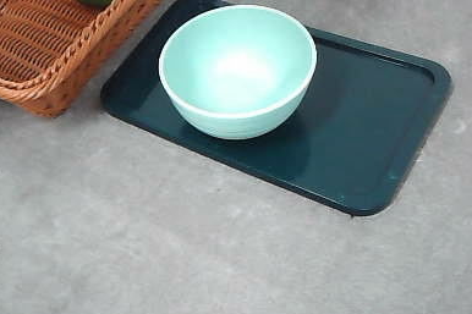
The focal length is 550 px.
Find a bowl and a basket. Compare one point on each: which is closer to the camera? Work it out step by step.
Bowl: at (239, 69), depth ≈ 47.4 cm
Basket: at (11, 23), depth ≈ 55.6 cm
Depths: 47.4 < 55.6
Closer: bowl
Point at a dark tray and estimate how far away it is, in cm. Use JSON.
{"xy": [365, 128], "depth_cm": 44.2}
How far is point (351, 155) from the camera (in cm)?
43.1
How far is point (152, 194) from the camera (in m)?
0.44
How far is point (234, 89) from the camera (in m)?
0.47
